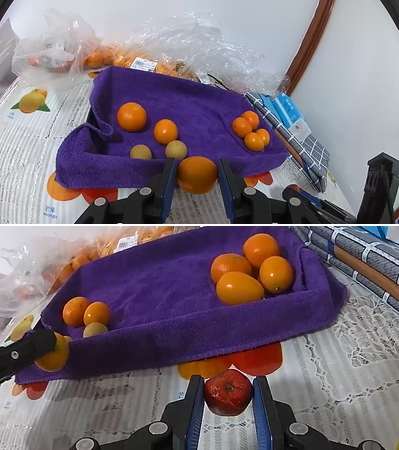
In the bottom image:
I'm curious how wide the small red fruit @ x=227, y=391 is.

The real width of the small red fruit @ x=227, y=391 is roughly 2.4 cm.

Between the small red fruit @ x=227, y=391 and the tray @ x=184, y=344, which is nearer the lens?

In the depth comparison of the tray @ x=184, y=344 and the small red fruit @ x=227, y=391, the closer one is the small red fruit.

